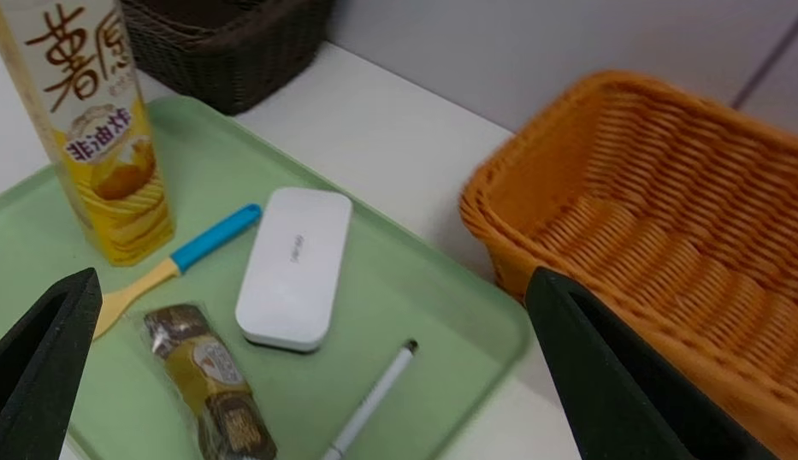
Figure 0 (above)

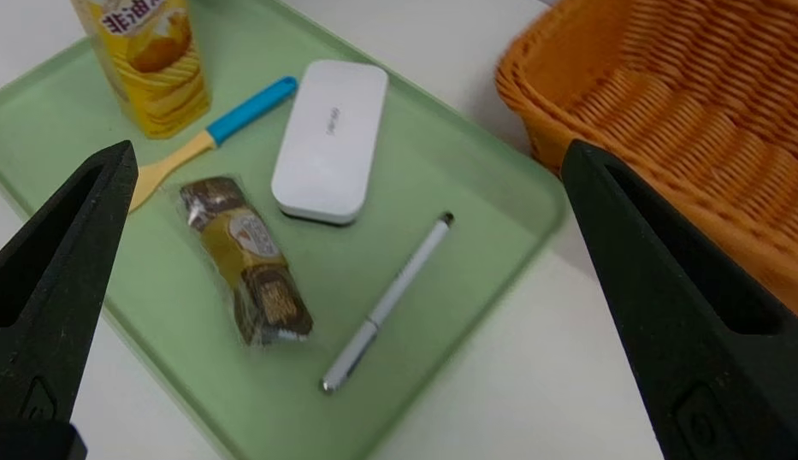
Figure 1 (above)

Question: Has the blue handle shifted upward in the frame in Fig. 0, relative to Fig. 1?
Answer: No.

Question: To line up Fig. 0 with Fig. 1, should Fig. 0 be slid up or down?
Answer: Up.

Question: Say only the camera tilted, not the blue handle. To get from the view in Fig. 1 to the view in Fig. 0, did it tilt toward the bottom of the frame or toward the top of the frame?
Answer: Toward the top of the frame.

